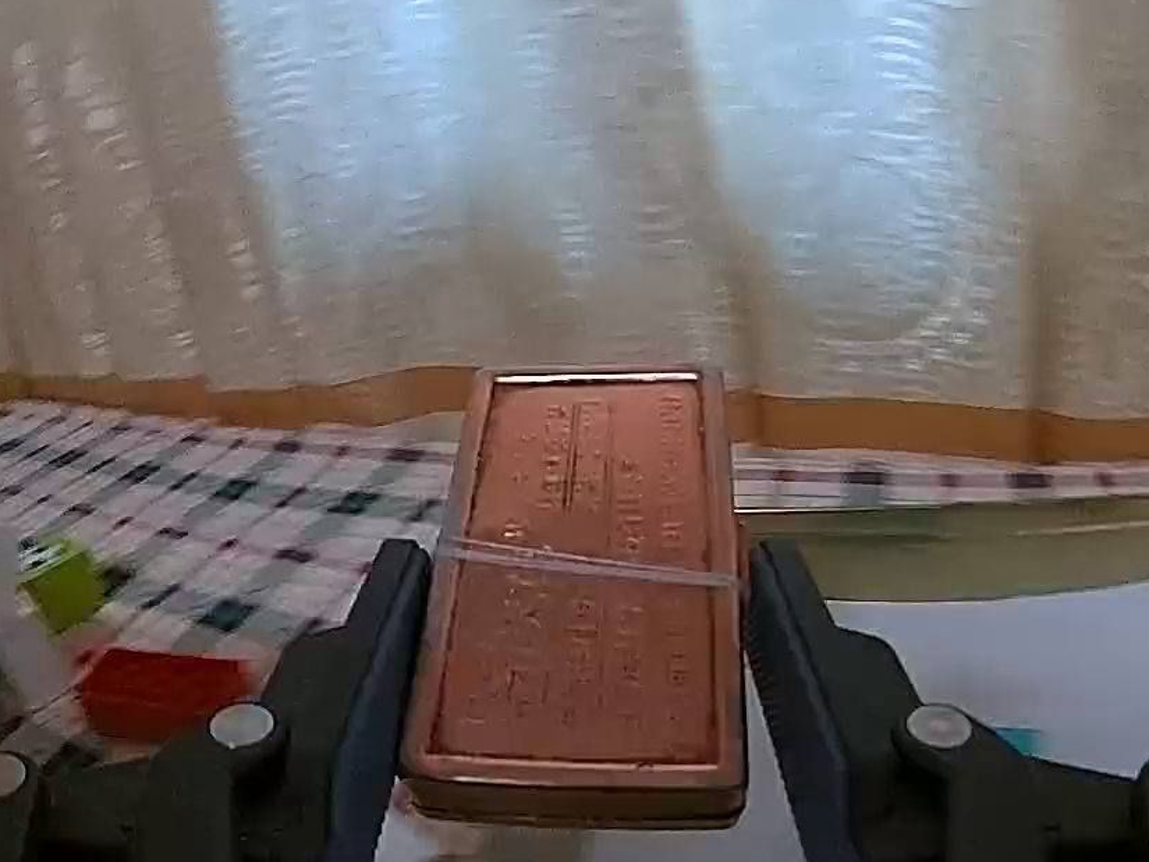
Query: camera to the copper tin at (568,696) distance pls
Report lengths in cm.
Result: Maybe 9.8 centimetres.
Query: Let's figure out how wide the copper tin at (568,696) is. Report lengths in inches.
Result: I'd estimate 1.6 inches.
